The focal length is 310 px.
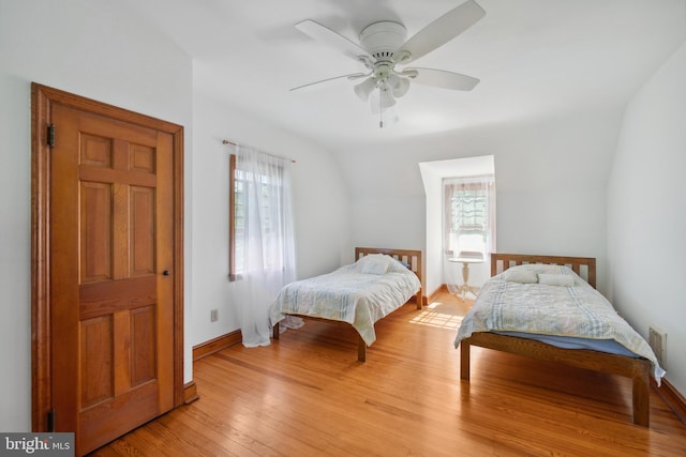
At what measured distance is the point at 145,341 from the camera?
1989 millimetres

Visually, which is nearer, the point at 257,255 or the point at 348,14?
the point at 348,14

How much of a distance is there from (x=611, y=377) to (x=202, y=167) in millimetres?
4010

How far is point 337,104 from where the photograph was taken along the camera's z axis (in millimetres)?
3053

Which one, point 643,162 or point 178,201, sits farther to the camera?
point 643,162

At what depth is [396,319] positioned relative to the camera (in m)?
4.15

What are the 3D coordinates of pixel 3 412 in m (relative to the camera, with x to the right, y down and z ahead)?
(-1.56, 0.85, 1.43)

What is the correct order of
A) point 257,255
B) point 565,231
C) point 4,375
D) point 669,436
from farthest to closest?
point 565,231 → point 257,255 → point 669,436 → point 4,375

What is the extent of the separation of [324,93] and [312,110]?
0.46 meters

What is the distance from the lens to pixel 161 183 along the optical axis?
6.75 ft

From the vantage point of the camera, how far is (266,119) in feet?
11.6

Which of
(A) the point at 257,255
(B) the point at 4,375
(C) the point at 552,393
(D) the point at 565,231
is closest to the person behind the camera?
(B) the point at 4,375

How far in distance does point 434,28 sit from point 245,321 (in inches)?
119

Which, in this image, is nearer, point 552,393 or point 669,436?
point 669,436

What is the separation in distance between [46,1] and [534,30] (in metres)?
2.65

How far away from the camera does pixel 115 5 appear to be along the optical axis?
1.77 meters

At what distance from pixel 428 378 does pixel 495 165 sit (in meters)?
2.95

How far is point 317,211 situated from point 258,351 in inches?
86.2

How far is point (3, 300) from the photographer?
1.43 m

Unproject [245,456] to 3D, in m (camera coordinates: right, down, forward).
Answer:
(-0.53, 1.25, 1.70)

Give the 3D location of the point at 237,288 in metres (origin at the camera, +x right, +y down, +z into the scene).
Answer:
(-1.13, 0.64, 3.32)

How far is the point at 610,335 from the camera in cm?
211

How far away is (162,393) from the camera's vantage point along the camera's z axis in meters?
2.06
